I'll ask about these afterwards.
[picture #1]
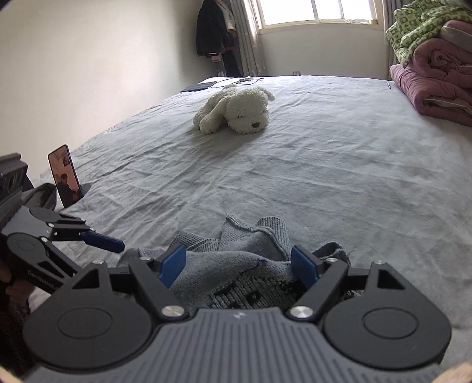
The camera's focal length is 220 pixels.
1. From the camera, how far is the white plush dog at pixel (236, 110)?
Approx. 53.8 cm
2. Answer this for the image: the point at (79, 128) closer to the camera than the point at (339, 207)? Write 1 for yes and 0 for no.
0
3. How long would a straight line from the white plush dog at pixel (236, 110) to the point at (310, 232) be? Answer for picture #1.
Approx. 39.4 cm
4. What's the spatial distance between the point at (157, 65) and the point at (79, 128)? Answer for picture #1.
Approx. 99.5 cm
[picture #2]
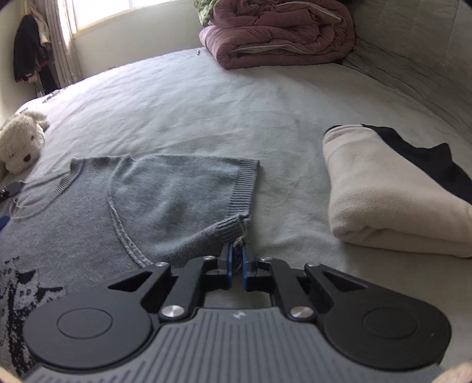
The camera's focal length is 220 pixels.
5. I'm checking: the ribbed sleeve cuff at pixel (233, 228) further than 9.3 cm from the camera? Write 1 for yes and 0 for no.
1
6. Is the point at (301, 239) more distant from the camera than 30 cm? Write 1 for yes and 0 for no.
0
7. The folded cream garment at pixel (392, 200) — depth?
Approx. 13.4 cm
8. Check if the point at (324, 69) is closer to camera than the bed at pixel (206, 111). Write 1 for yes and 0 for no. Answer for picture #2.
0
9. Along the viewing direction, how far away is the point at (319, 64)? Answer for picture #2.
Approx. 61.5 cm
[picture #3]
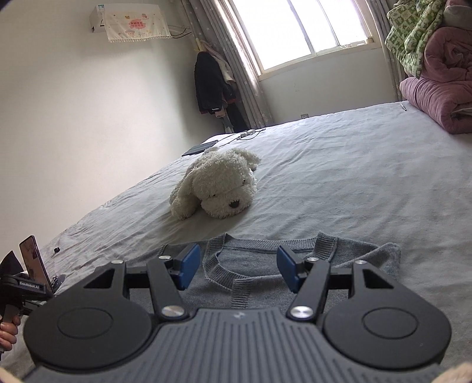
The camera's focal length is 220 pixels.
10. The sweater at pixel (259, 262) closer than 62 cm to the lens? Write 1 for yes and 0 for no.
1
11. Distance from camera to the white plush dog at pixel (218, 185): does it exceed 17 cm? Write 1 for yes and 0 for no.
1
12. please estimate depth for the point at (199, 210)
Approx. 50.0 cm
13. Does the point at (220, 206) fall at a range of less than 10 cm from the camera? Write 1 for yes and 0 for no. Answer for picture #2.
0
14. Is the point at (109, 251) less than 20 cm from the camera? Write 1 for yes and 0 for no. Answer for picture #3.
0
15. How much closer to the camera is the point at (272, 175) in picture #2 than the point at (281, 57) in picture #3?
184.0 cm
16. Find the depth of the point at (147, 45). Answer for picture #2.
Approx. 166.1 cm
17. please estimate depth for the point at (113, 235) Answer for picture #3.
Approx. 55.0 cm
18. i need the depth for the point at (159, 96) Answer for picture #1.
Approx. 193.8 cm
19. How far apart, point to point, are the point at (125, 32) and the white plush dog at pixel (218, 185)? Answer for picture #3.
Approx. 215.3 cm
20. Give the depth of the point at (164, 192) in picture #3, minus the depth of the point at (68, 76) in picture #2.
-70.5 cm
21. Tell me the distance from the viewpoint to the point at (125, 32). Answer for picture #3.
Approx. 147.3 cm
